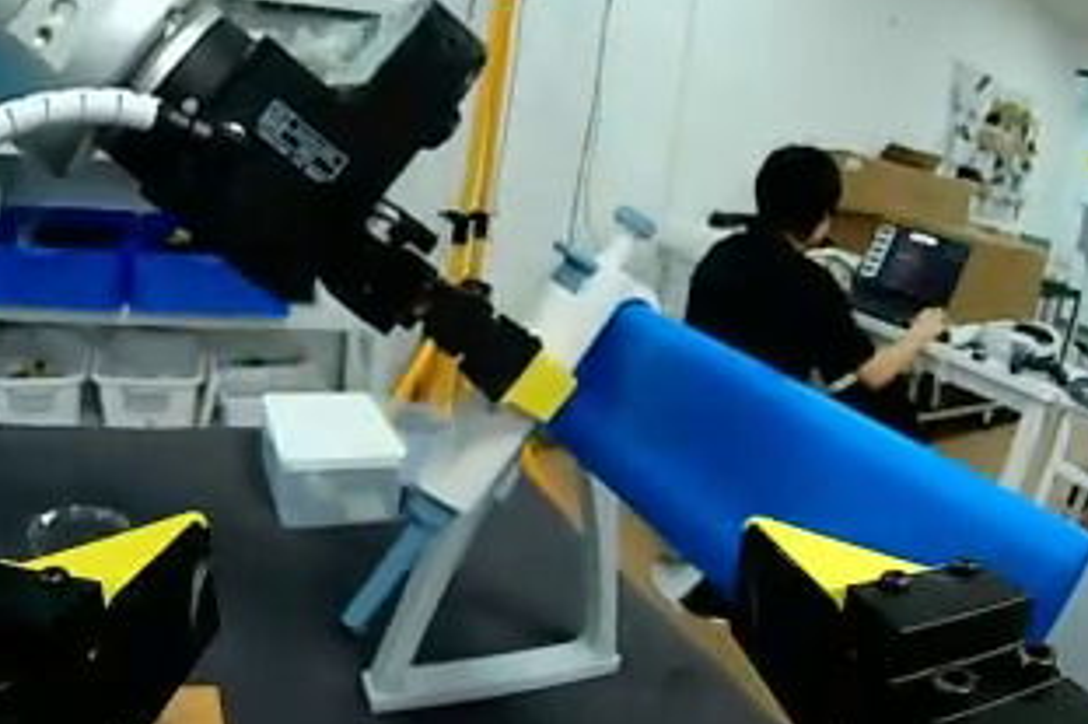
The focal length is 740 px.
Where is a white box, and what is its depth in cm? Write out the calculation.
Pixel: (330, 445)
Opposite edges: (264, 459), (400, 459)
Size in pixels = 400 − 264 = 136 px
True size ≈ 10.9 cm
Distance = focal length × true size / size in pixels = 740 × 10.9 / 136 = 59.3 cm
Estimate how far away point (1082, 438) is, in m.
2.587
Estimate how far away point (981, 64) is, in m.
3.558
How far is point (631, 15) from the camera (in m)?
2.641
